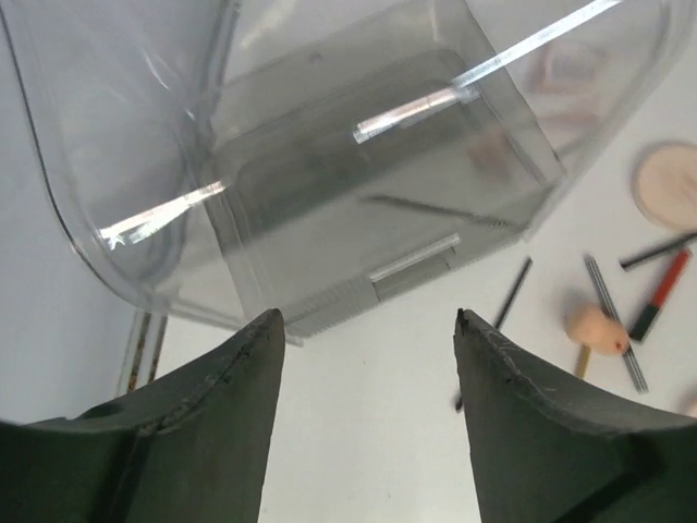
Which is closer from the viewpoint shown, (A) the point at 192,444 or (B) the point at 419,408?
(A) the point at 192,444

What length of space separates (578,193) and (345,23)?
0.334 meters

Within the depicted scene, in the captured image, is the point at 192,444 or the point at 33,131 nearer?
the point at 192,444

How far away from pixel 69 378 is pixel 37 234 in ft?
0.481

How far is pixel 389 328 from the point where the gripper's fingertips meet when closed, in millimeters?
320

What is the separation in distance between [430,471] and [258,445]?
0.358 m

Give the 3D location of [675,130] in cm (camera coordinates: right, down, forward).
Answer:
(34.2, -13.7, 46.7)

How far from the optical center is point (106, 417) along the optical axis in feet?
0.229

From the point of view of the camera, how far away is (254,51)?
56.7 centimetres

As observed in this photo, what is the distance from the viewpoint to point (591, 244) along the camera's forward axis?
1.484ft

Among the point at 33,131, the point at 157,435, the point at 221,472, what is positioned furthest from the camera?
the point at 33,131

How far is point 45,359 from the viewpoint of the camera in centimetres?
43.7

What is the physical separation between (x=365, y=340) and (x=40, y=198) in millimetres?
315

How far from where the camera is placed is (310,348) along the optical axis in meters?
0.471

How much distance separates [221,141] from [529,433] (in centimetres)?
52.2

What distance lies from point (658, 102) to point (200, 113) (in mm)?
514

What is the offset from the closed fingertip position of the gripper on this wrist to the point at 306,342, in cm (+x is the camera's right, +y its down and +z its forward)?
(-4.8, 6.3, 32.3)

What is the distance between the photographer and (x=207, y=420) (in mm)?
80

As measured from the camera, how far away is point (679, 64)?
484mm

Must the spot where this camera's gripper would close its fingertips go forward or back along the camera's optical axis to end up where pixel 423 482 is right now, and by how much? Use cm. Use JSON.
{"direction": "forward", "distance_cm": 27.5}

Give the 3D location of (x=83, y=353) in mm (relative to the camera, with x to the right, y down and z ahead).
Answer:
(-266, 93, 483)

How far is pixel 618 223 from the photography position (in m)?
0.453

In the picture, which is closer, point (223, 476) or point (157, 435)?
point (157, 435)

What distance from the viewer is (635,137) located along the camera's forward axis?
0.471 meters

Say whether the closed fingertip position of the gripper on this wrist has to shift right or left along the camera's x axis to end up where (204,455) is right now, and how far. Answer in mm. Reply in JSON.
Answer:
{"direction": "left", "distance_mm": 31}

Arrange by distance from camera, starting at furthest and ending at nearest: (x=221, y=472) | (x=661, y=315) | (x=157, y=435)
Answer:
(x=661, y=315) → (x=221, y=472) → (x=157, y=435)

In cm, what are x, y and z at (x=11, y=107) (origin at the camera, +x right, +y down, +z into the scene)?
(-26.3, -12.1, 37.9)
